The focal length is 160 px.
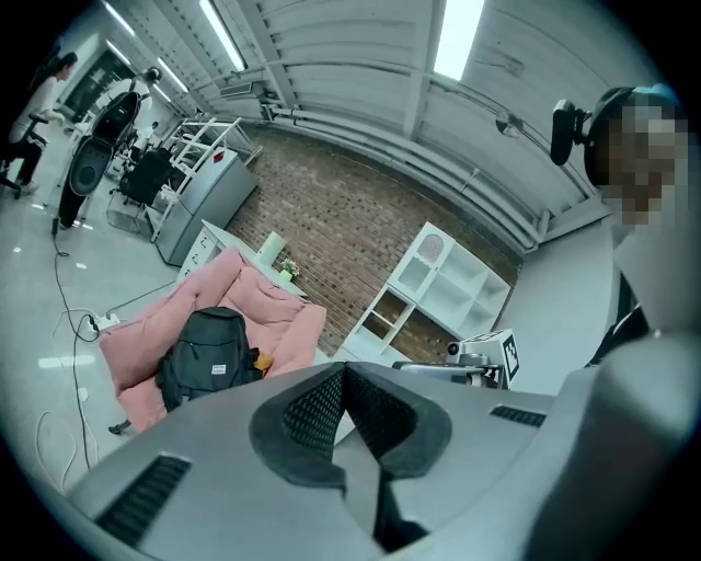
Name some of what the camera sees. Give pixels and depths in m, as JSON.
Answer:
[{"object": "backpack", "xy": [209, 355], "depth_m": 0.427}, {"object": "chair", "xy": [274, 319], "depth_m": 0.762}]

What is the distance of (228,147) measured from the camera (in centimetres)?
206.7

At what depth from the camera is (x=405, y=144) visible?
4.310ft

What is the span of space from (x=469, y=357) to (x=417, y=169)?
2.019m

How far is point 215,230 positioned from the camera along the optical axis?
4.292 ft

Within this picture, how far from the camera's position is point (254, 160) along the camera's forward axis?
2.031 metres

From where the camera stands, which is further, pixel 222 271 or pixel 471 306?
pixel 471 306

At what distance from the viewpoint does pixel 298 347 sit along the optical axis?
2.304 ft

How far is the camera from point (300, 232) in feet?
5.819

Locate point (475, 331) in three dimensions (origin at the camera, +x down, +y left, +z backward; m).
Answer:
(0.467, -1.167, -1.255)

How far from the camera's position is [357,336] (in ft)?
4.210

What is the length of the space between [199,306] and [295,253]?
1.270 m

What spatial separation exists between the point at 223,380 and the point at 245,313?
0.374 m

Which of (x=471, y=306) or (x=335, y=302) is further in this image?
(x=335, y=302)

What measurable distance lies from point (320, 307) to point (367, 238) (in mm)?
1038

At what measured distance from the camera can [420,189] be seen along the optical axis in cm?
168.3

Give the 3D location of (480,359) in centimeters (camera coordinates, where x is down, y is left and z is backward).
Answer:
(9.4, -15.6, -15.4)

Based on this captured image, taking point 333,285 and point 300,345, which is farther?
point 333,285
